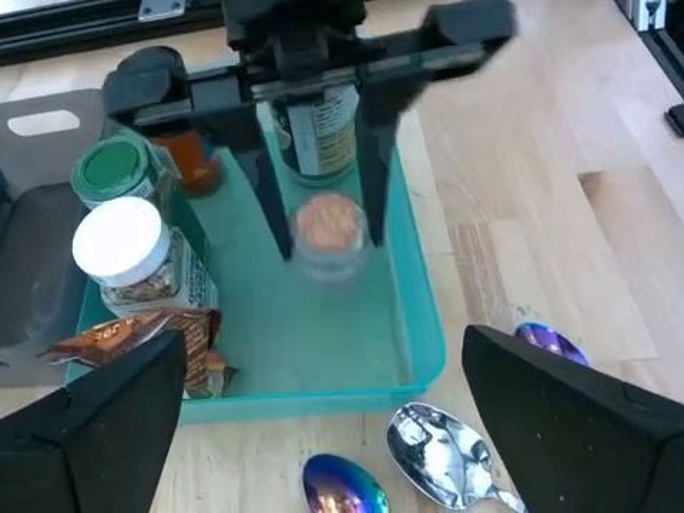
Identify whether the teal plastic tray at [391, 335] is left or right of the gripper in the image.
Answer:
right
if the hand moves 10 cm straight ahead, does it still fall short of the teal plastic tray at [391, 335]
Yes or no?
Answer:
yes
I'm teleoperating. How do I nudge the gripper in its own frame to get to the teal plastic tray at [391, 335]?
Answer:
5.7 cm to the right, 8.2 cm down, 15.0 cm forward
